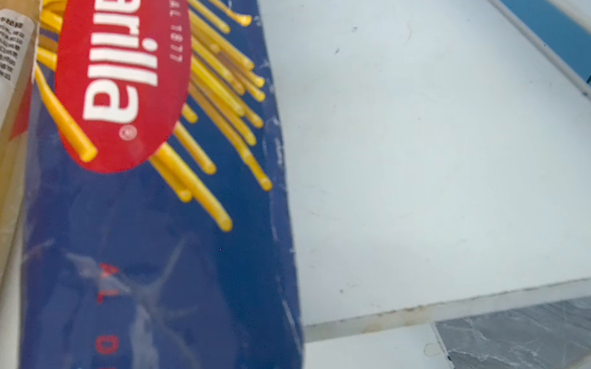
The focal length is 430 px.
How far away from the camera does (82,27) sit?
0.305 feet

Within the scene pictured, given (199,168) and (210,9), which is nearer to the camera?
(199,168)

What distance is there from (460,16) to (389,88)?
0.053 m

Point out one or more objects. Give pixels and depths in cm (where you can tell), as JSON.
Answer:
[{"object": "dark blue Barilla pack", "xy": [153, 237]}, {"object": "white two-tier shelf", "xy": [437, 136], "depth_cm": 16.6}]

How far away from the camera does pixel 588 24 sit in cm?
16.5

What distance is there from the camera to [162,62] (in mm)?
93

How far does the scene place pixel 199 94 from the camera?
0.302ft

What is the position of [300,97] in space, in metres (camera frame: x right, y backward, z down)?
(0.000, -0.177, -0.031)

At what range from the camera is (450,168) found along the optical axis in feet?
0.517

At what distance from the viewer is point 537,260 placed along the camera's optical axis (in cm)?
13.9

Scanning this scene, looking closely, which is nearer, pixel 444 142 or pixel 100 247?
pixel 100 247

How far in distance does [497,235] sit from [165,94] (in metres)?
0.103

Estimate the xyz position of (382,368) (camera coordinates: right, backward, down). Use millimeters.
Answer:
(50, -289, 108)

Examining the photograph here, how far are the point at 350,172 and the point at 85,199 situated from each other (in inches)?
3.95

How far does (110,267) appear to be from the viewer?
6.4cm

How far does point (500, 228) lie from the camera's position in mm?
144

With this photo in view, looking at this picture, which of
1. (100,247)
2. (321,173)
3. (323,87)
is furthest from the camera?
(323,87)

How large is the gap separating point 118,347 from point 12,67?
0.450 ft
